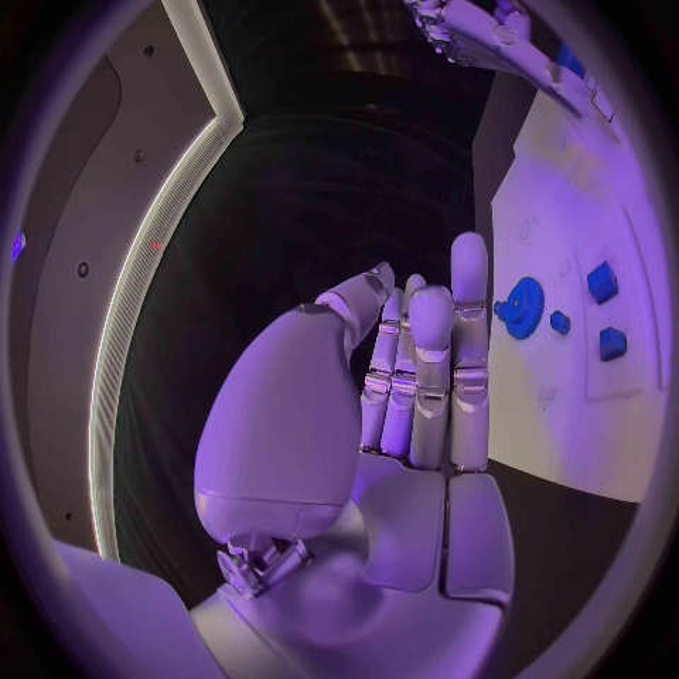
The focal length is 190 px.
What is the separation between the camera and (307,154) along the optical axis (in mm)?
842

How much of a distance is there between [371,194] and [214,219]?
0.88 meters

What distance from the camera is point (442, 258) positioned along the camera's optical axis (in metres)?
0.68

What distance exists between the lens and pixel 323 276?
74.1cm

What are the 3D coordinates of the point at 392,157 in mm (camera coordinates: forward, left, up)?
(754, -242, 703)

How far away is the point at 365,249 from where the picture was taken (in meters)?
0.73

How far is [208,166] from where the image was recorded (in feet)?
3.26

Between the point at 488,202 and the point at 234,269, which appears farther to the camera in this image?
the point at 234,269

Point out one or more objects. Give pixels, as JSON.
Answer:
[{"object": "gear", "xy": [521, 306]}]

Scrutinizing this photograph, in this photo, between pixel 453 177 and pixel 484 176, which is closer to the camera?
pixel 484 176

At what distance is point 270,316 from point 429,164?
3.018ft

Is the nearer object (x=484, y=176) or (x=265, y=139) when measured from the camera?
(x=484, y=176)

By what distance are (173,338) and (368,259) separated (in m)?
1.03

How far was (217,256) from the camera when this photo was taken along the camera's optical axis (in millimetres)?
838

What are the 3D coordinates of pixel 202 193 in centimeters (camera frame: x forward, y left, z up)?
(96.0, 94.4, 79.8)

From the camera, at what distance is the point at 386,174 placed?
75.1 centimetres

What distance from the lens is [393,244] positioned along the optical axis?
713 mm

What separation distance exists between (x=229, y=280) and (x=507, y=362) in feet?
3.25
